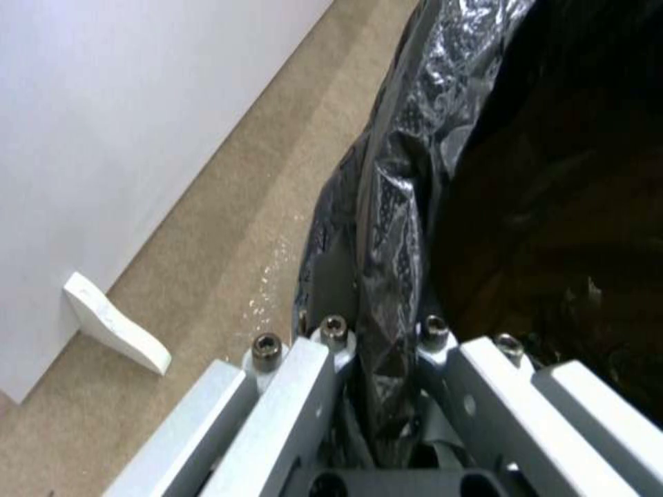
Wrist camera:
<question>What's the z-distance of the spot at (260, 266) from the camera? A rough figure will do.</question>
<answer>67 centimetres</answer>
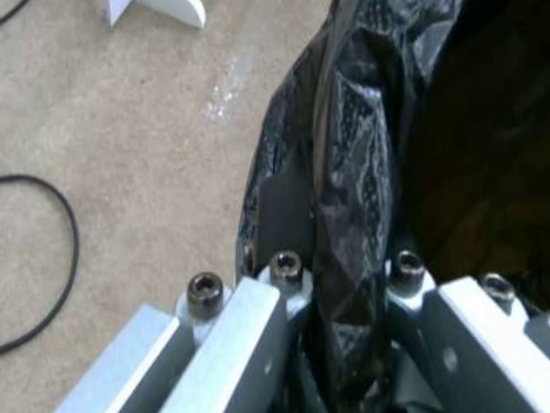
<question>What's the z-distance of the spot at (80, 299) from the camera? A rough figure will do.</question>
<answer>55 centimetres</answer>
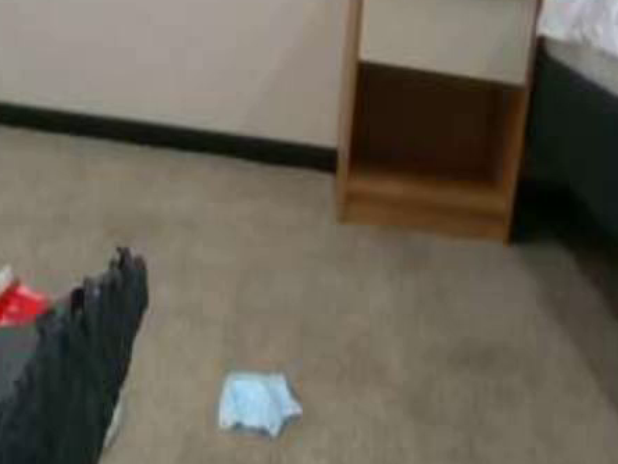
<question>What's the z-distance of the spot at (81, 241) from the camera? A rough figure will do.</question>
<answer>131 centimetres</answer>
